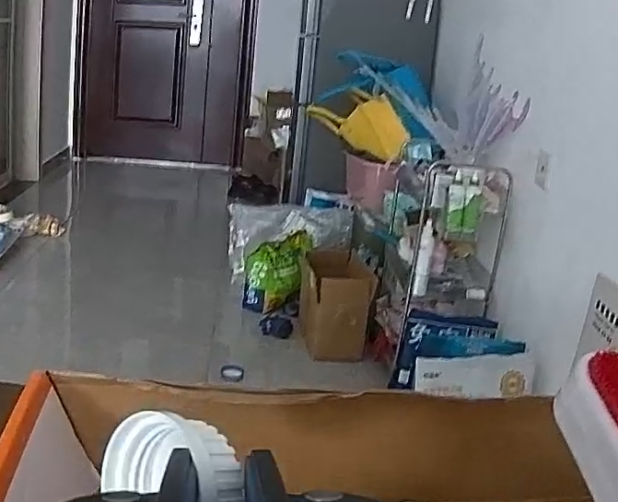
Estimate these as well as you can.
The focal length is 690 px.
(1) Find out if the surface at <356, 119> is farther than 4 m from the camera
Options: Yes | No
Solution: No
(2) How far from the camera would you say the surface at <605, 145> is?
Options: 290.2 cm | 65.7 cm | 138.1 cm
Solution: 138.1 cm
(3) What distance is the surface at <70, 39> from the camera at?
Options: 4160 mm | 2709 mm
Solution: 4160 mm
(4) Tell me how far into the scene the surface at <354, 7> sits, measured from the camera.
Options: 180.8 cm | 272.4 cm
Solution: 272.4 cm
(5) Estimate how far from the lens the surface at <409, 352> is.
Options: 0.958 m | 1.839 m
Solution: 1.839 m
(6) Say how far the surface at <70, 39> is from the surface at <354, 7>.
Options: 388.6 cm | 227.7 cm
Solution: 227.7 cm
